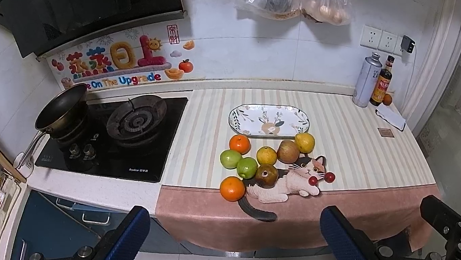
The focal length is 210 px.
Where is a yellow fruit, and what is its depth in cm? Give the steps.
Position in the image: (265, 155)
Edges: (256, 155), (276, 155)
Apparent size = 276 - 256 = 20 px
True size ≈ 5.9 cm
Distance from the camera = focal length × true size / apparent size = 210 × 5.9 / 20 = 62.0 cm
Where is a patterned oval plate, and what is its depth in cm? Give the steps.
Position in the image: (250, 120)
Edges: (228, 119), (309, 123)
Apparent size = √((309 - 228)² + (123 - 119)²) = 81 px
True size ≈ 28.3 cm
Distance from the camera = focal length × true size / apparent size = 210 × 28.3 / 81 = 73.4 cm
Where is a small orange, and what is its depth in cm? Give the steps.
Position in the image: (231, 187)
Edges: (224, 178), (239, 198)
Apparent size = √((239 - 224)² + (198 - 178)²) = 25 px
True size ≈ 6.4 cm
Distance from the camera = focal length × true size / apparent size = 210 × 6.4 / 25 = 53.8 cm
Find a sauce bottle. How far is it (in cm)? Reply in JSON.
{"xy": [384, 80], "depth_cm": 68.7}
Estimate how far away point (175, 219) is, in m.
0.521
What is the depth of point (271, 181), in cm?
52.6
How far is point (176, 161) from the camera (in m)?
0.630
